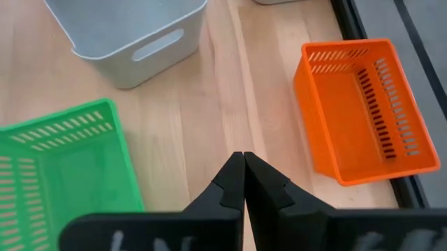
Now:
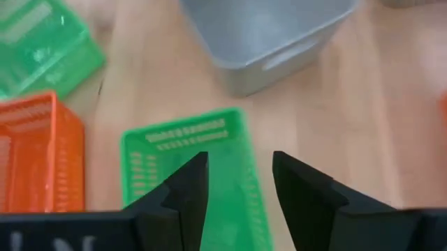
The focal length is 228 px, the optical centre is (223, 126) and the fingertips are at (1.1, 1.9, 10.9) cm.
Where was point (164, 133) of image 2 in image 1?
[34, 132]
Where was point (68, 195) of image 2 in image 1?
out of view
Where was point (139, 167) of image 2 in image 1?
[8, 172]
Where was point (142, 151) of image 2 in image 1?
[10, 154]
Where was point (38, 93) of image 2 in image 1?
out of view
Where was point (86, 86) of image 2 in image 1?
out of view
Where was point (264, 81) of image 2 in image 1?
[144, 72]
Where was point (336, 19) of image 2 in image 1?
[191, 13]
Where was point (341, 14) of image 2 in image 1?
[195, 9]
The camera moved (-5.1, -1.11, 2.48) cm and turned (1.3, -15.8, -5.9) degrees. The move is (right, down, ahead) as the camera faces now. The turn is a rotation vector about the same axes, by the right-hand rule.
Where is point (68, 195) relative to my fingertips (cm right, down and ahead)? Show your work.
In image 1: out of view, so can't triangulate
Depth by eye ≈ 21.4 cm
Right of the camera ≈ -14.8 cm
Down from the camera ≈ 6.6 cm
From the fingertips = (right, down, depth) - fingertips = (-14.8, 6.6, 21.4) - (1.1, 1.9, 10.9) = (-15.9, 4.7, 10.5) cm
Is that point where the fingertips would close? no
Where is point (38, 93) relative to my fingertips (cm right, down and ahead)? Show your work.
In image 1: out of view, so can't triangulate
Depth by eye ≈ 21.8 cm
Right of the camera ≈ -18.0 cm
Down from the camera ≈ -3.2 cm
From the fingertips = (right, down, depth) - fingertips = (-18.0, -3.2, 21.8) - (1.1, 1.9, 10.9) = (-19.1, -5.1, 10.9) cm
Is that point where the fingertips would close? no
